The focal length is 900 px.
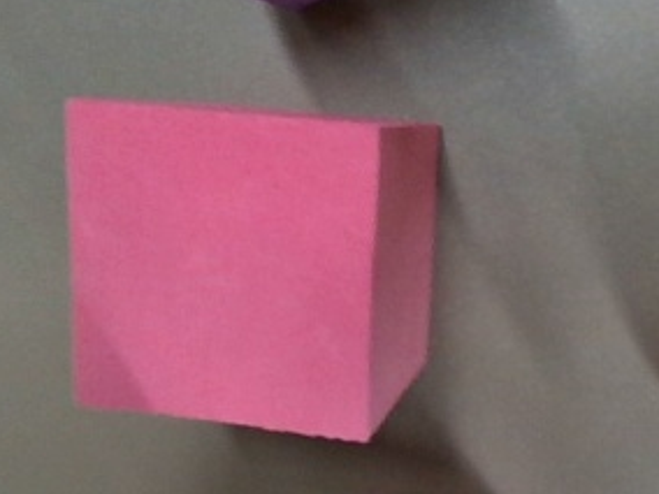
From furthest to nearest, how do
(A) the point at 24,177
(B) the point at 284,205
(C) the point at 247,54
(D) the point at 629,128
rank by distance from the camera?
(A) the point at 24,177 → (C) the point at 247,54 → (D) the point at 629,128 → (B) the point at 284,205

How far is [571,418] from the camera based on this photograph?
218 millimetres

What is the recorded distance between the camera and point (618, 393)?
21.4 centimetres

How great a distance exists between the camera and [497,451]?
225mm

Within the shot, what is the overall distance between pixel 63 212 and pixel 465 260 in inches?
4.10

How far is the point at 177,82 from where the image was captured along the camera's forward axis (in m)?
0.235

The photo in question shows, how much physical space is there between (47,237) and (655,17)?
162mm

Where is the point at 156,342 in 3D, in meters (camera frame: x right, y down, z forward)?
(-0.032, 0.018, 0.179)

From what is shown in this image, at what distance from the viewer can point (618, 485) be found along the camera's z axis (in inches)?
8.53

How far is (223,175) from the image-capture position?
0.171 metres

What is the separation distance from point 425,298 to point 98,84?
9.7 cm

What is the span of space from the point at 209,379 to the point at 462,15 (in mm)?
103

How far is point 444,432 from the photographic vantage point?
0.228 metres

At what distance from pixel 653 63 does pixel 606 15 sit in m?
0.015

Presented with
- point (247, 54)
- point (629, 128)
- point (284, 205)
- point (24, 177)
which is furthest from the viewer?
point (24, 177)

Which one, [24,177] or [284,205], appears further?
[24,177]

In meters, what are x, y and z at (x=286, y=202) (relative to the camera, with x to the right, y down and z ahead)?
(-0.007, -0.008, 0.169)

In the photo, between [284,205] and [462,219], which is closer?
[284,205]

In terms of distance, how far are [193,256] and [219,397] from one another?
2.7 cm

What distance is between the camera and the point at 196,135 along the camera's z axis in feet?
0.564

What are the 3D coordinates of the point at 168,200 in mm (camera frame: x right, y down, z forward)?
(-29, -8, 175)

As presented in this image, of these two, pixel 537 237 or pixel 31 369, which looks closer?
pixel 537 237

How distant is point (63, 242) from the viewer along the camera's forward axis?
0.817 feet
